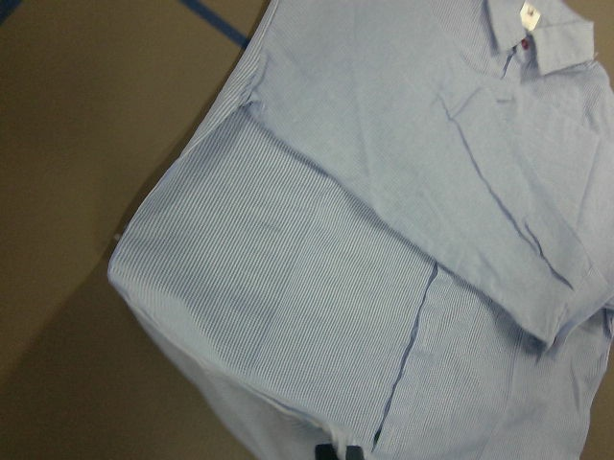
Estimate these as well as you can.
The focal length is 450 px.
In the real scene, the surface at (513, 43) and the surface at (382, 261) are separated by 26.8 cm, point to point.
The depth of the surface at (382, 261) is 35.1 cm.
The camera sees the surface at (513, 43) at a depth of 43.8 cm.
Seen from the camera, the surface at (493, 43) lies further off than the surface at (258, 408) by about 21.8 cm.
From the surface at (512, 338) to the surface at (493, 43) it is 28.2 cm.
The distance from the camera to the surface at (512, 338) is 41.4 cm.
The distance from the camera to the surface at (501, 335) is 40.8 cm.
